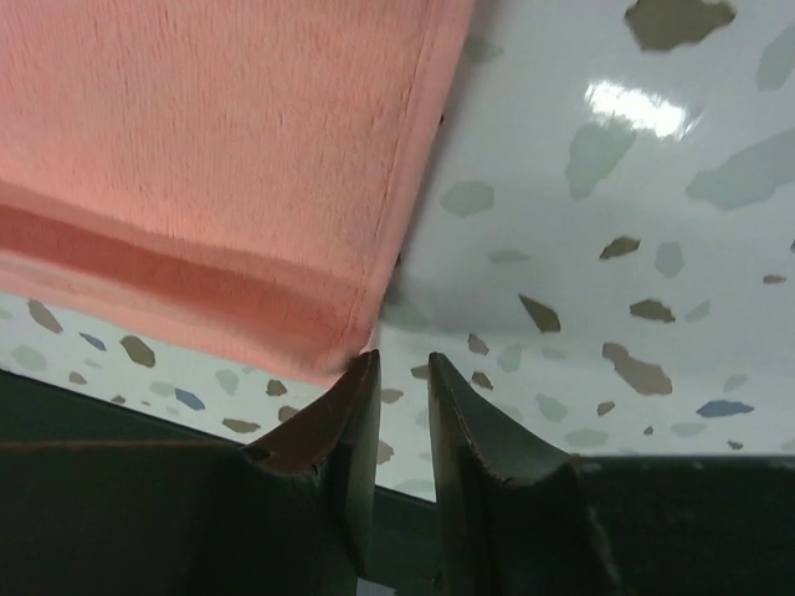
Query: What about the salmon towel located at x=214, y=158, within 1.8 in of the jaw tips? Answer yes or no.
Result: No
